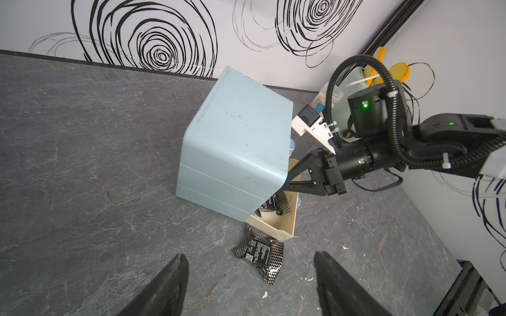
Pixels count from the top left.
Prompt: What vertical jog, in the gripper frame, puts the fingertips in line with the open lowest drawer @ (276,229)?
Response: Shift 156 millimetres down.

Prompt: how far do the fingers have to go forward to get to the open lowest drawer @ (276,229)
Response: Roughly 164 millimetres.

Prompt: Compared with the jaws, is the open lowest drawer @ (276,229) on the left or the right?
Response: Looks like right.

